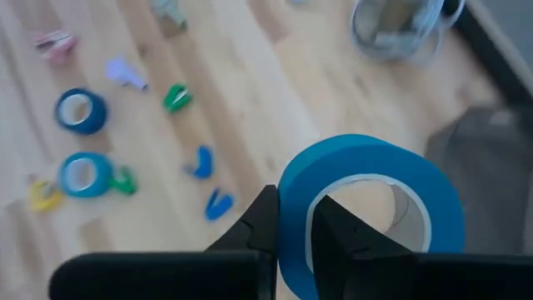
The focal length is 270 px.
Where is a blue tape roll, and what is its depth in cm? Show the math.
Location: (80, 112)
Opposite edges: (72, 130), (91, 92)
Apparent size = sqrt((91 - 72)**2 + (130 - 92)**2) = 42 px
True size ~ 5.6 cm
Depth = focal length * true size / apparent size = 270 * 5.6 / 42 = 36.0 cm
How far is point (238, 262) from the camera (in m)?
0.036
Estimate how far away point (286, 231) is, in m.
0.090
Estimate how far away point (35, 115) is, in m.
0.401
